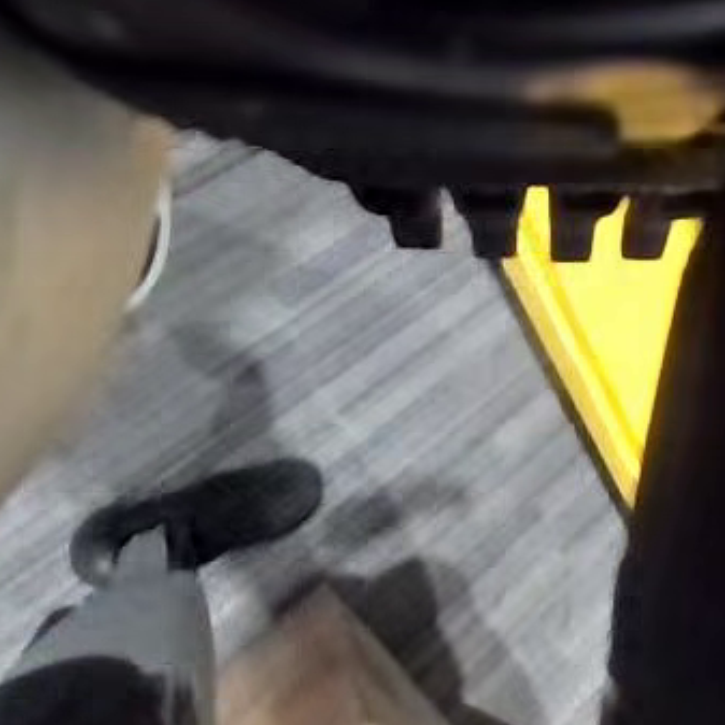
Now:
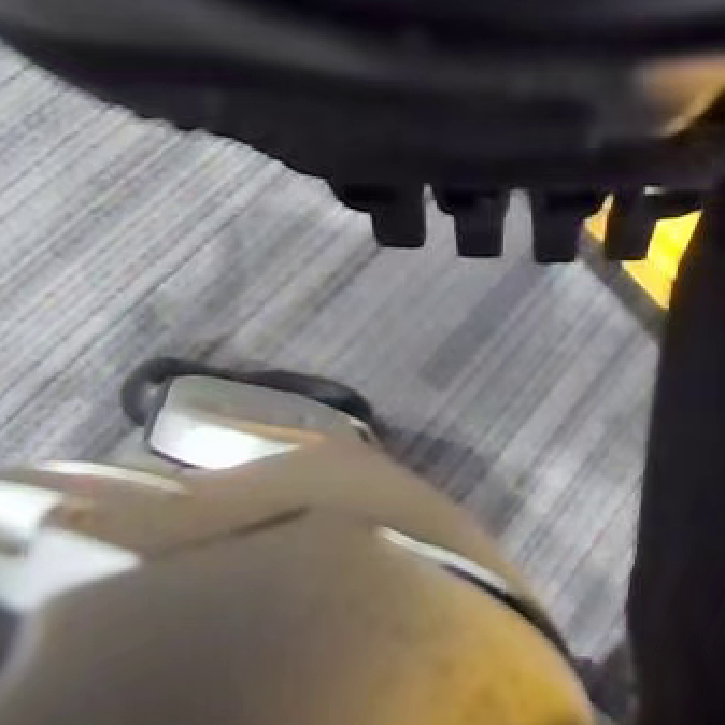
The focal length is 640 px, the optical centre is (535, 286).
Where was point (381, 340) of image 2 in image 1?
[206, 238]
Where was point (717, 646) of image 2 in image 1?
on the gripper
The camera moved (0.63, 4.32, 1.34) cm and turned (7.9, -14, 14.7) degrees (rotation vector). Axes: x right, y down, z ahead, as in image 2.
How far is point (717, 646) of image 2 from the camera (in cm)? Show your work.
Match in image 1: it moves with the camera, so can't triangulate
Estimated depth ≈ 5.2 cm
